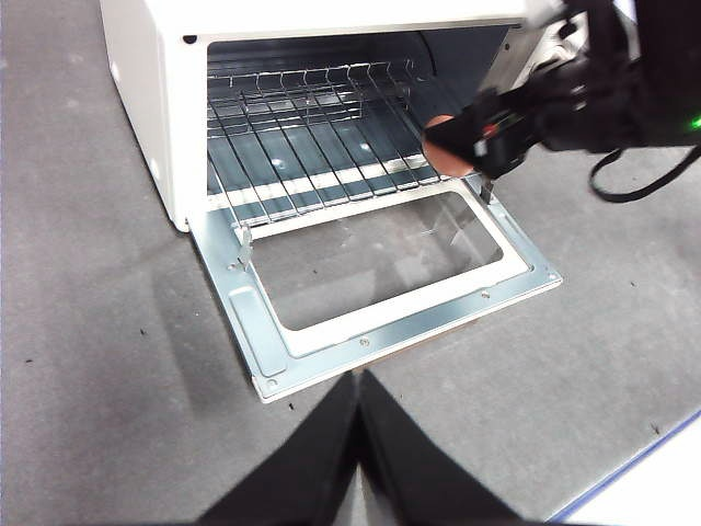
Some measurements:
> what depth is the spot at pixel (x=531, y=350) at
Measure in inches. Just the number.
17.9
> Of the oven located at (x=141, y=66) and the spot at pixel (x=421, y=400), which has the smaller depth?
oven located at (x=141, y=66)
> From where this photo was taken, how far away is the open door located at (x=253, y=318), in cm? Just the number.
35.6
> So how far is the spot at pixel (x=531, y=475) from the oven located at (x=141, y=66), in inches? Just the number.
16.1
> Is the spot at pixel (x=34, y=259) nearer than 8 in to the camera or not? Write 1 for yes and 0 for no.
0
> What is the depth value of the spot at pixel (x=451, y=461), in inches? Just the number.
3.0
